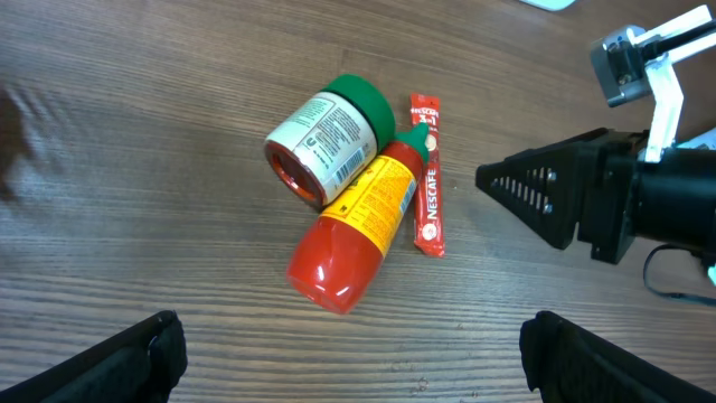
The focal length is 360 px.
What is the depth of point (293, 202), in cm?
29.8
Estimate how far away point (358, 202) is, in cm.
26.2
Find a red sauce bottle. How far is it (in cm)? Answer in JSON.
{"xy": [341, 251], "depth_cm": 24.4}
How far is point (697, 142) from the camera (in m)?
0.480
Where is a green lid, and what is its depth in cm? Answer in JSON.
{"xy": [349, 85], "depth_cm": 26.5}
